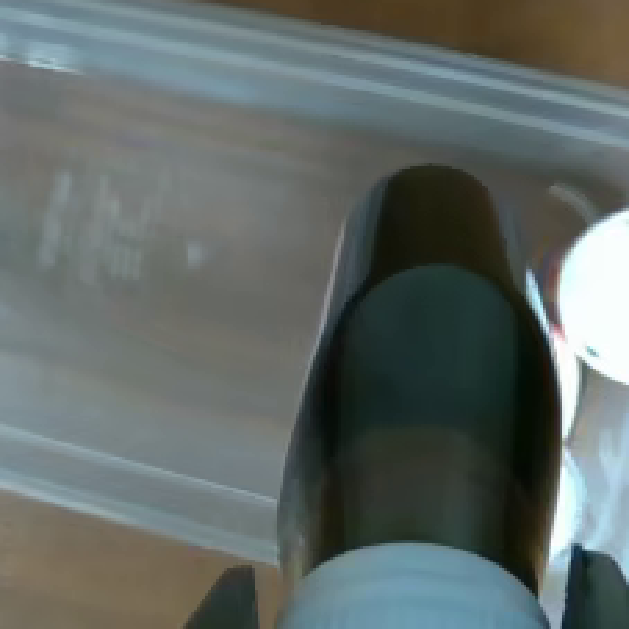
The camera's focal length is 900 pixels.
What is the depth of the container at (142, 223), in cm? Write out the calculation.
Actual span: about 19.6 cm
Edges: (85, 511), (187, 0)
Apparent span = sqrt((187 - 85)^2 + (511 - 0)^2) = 521 px
Distance from the camera = focal length * actual span / apparent span = 900 * 19.6 / 521 = 33.9 cm
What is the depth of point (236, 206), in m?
0.329
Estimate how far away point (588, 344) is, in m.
0.175
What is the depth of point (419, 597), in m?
0.077
